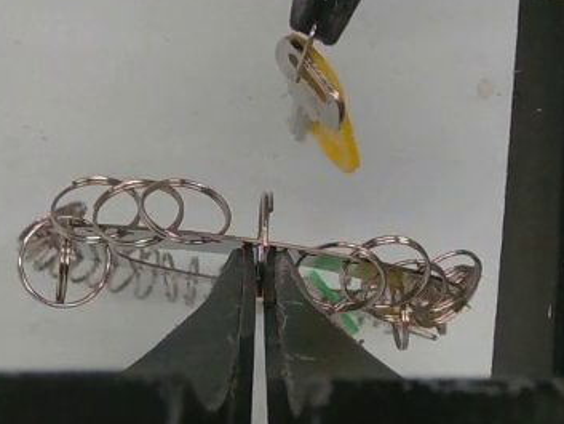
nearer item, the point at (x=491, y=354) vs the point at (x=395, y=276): The point at (x=395, y=276)
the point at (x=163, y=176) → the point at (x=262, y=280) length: 10 in
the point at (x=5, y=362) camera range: 14 in
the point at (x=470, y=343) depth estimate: 13 in
